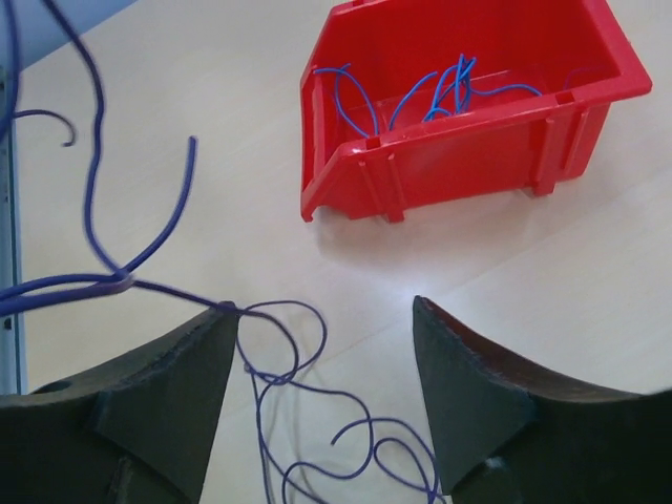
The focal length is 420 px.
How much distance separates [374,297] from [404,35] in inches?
6.74

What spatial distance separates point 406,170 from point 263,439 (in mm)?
172

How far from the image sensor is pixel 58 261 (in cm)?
34.5

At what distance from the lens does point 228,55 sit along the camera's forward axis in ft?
1.31

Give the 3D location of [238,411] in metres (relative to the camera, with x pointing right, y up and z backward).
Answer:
(-0.059, -0.093, -0.247)

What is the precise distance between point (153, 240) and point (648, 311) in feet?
1.07

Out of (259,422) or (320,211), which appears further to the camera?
(320,211)

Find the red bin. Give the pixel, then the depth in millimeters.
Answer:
(452, 158), 219 millimeters

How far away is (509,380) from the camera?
0.248ft

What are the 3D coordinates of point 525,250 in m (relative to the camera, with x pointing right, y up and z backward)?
(0.109, 0.003, -0.239)

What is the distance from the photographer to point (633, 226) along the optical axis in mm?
227

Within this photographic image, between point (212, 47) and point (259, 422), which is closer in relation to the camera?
point (259, 422)

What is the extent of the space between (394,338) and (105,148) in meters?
0.33

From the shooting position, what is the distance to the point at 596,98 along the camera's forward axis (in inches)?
7.05

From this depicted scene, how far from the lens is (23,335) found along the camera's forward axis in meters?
0.32

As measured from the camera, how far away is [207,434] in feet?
0.37

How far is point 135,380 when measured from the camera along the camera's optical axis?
3.08 inches
